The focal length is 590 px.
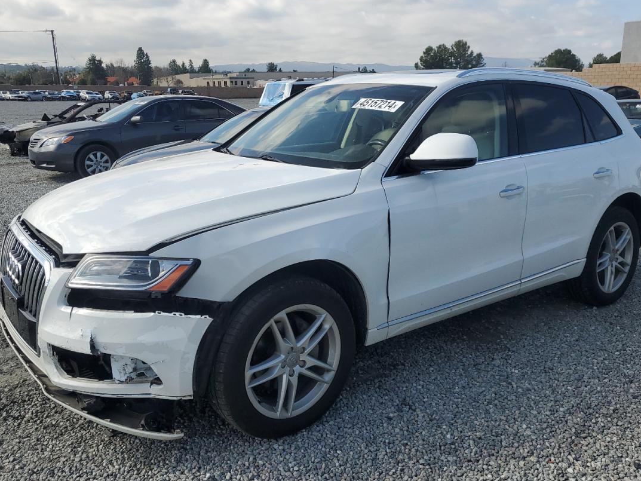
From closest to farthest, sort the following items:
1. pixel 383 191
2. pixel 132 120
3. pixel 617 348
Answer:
pixel 383 191
pixel 617 348
pixel 132 120

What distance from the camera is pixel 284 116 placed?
4.21 meters

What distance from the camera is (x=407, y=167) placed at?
3268mm

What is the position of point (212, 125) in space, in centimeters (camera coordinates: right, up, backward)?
(-220, 236, -1218)

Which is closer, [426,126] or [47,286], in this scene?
[47,286]

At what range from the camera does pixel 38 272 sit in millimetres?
2764

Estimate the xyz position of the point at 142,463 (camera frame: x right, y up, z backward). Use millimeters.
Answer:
(-840, -1054, -2777)

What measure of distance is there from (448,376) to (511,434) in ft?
2.15

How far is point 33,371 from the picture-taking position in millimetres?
2856

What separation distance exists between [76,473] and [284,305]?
1.22 metres

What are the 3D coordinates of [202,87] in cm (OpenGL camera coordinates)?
(-1542, 1992, -7772)

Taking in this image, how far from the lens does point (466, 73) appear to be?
3.78 m

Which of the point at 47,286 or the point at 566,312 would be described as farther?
the point at 566,312

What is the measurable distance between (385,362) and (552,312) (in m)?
1.64

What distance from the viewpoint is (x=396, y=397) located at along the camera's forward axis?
337 cm

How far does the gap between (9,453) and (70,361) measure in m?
0.65

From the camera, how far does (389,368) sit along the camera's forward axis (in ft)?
12.2

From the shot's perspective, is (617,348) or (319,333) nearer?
(319,333)

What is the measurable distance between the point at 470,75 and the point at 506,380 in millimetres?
1907

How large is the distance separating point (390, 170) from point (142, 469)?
1.95 m

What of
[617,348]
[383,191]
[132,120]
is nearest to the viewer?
[383,191]

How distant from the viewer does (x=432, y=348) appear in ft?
13.1

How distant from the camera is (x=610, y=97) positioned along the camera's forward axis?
470 centimetres
